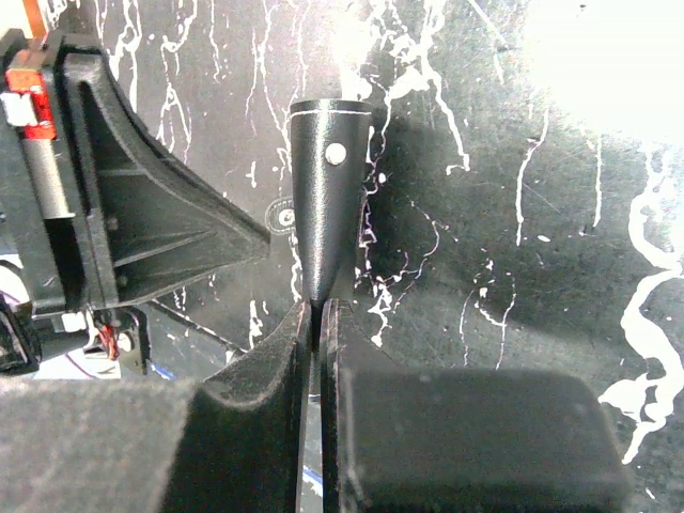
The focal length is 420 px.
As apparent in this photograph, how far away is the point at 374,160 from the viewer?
20.9cm

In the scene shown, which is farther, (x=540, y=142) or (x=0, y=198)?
(x=540, y=142)

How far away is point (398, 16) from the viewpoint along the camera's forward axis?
185 millimetres

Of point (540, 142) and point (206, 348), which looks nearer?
point (540, 142)

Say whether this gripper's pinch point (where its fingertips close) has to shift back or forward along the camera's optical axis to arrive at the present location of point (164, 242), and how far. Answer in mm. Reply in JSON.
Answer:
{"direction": "forward", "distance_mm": 36}

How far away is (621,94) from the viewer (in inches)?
5.76

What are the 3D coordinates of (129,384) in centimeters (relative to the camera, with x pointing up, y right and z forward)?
(-1.0, -1.7, 3.3)

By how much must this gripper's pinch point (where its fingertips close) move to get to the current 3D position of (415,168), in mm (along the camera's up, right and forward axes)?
(60, 42, 49)

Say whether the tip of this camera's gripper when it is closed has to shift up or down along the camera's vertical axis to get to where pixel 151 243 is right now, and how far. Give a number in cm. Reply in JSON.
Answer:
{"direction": "up", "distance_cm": 2.4}

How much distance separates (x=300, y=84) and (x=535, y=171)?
0.13 metres

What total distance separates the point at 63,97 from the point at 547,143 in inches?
6.70

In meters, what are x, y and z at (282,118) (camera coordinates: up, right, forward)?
(0.080, -0.034, 0.236)

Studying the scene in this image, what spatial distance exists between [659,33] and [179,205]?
189mm

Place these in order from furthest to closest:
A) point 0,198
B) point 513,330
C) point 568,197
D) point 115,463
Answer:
1. point 513,330
2. point 568,197
3. point 0,198
4. point 115,463

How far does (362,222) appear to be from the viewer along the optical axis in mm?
223

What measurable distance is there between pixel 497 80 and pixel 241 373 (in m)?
0.15

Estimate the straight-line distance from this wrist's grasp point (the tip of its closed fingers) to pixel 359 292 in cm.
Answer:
8.8

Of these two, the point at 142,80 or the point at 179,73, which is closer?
the point at 179,73

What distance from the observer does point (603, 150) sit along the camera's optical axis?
0.15 meters

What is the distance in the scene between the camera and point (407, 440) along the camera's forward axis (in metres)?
0.04

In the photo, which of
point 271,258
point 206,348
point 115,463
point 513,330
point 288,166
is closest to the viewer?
point 115,463

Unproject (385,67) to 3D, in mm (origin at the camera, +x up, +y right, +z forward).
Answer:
(89, 20, 194)

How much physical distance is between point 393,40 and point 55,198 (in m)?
0.15

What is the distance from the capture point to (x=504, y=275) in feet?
0.61

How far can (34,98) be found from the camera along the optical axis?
122 mm

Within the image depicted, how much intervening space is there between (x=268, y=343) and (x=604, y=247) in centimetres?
13.6

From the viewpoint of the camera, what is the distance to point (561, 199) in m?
0.17
